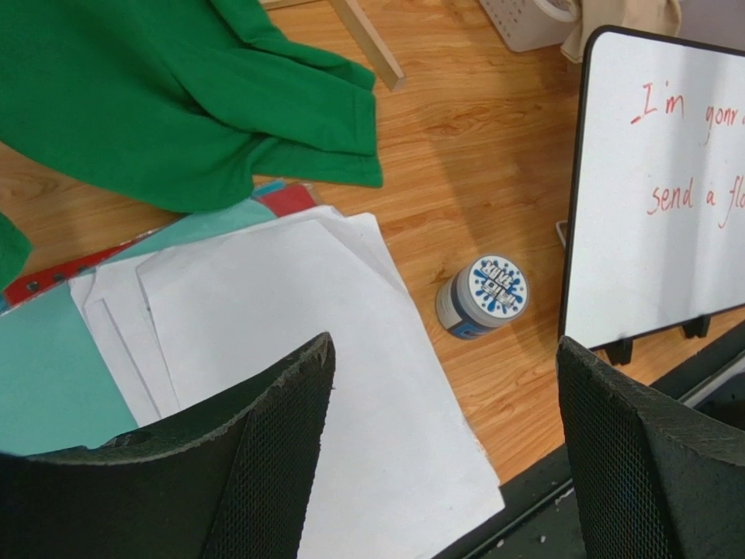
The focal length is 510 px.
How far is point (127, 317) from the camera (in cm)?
34.5
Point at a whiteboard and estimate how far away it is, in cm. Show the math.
Pixel: (697, 117)
Opposite edges: (653, 331), (708, 45)
Span in the image = sqrt((708 - 653)**2 + (331 - 45)**2) = 291 px
Real span ~ 29.5 cm
Distance from the camera = focal length * real span / span in the image = 510 * 29.5 / 291 = 51.7 cm
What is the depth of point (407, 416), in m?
0.43
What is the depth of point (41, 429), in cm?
30.1
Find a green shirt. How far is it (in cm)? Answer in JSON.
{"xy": [158, 95], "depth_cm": 37.7}
